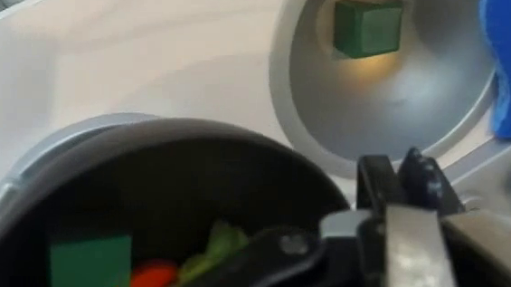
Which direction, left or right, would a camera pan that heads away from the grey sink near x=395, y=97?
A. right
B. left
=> B. left
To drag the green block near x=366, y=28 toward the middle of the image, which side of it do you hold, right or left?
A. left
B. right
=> A. left
